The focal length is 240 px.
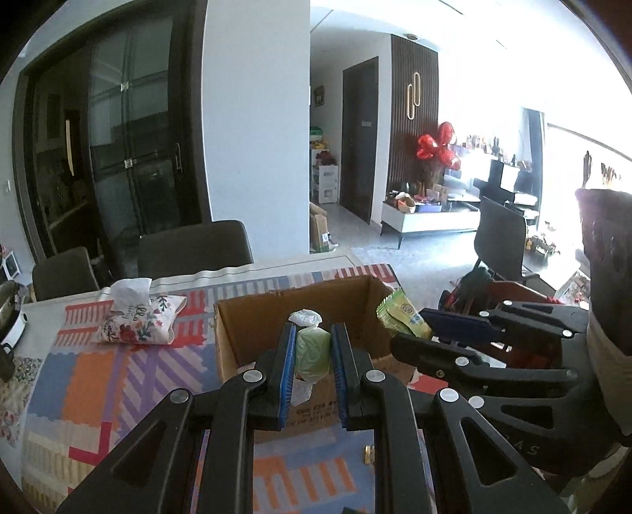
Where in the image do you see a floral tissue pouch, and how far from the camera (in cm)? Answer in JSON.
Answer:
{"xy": [138, 322], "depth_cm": 37.5}

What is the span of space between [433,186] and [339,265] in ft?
7.501

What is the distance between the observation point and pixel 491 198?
8.725 feet

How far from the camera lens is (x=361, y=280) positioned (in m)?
0.353

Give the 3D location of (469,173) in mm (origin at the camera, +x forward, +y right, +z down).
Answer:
(2589, 2099, -1281)

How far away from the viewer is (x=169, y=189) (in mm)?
1206

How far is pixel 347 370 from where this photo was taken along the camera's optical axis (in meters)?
0.082

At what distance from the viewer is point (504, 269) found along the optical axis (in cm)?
109.0

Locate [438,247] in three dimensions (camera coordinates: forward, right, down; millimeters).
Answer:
(2401, 1366, -235)

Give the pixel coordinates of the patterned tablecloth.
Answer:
(91, 380)

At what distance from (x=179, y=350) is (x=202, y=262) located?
0.325 meters

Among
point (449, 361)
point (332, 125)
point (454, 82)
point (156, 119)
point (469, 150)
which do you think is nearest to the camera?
point (449, 361)

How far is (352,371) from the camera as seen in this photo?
8.2cm

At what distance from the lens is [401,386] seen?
7.0 centimetres

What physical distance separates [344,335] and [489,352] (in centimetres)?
65.2

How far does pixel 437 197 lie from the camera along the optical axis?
2.289m

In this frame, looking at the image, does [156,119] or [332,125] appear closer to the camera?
[156,119]

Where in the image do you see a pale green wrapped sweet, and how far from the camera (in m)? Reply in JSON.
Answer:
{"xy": [313, 353], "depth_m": 0.111}

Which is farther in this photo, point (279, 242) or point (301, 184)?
point (279, 242)

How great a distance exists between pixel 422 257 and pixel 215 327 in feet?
7.598
